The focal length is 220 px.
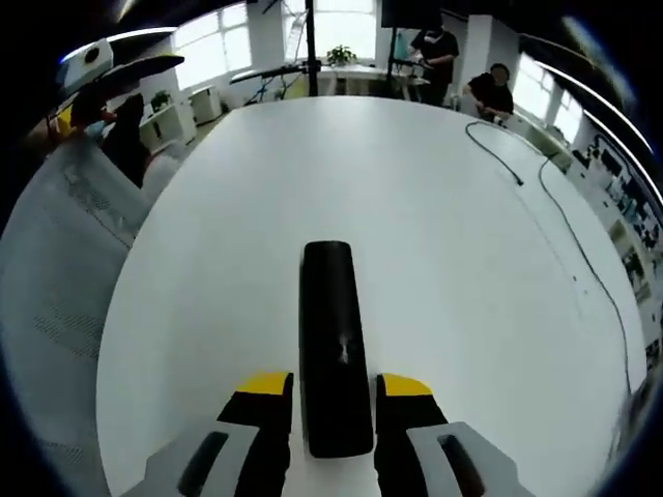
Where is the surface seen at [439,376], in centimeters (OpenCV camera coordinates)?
(7.7, 7.8, 12.9)

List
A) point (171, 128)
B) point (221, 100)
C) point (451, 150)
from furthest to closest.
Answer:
point (221, 100) → point (171, 128) → point (451, 150)

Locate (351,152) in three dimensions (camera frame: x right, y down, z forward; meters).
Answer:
(0.029, -0.170, 0.291)

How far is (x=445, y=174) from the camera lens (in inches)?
10.57

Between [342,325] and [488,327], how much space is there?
12.6cm

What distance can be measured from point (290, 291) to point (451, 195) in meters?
0.228

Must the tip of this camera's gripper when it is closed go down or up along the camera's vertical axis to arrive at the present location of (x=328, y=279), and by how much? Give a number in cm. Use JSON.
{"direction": "up", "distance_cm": 4.7}

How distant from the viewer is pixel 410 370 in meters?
0.133

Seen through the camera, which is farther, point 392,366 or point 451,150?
point 451,150

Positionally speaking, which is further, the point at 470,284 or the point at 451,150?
the point at 451,150

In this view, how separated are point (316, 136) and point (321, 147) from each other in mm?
52

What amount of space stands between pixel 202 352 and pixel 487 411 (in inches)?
8.80

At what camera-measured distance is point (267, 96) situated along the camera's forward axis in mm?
3206

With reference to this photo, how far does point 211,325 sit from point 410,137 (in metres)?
0.424

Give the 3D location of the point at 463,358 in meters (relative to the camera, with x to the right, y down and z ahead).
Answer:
(0.100, 0.069, 0.135)

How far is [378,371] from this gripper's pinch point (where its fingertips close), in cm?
2.5

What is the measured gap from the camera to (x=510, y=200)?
0.248 m

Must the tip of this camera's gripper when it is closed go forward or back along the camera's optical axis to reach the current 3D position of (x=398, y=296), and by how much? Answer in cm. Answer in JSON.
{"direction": "forward", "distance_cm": 3.7}

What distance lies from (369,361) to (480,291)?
120 millimetres

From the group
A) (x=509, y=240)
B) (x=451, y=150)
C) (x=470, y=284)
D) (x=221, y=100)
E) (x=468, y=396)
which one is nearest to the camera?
(x=468, y=396)

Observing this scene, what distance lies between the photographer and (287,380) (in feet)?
0.309

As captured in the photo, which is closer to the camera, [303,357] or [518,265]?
[303,357]

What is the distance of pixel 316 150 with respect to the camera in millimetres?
296

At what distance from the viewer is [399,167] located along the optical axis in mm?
270

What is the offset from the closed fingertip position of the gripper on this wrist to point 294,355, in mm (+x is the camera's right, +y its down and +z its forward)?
(-37, 5, 13)

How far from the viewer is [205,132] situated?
257.1cm

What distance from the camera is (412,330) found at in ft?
0.490
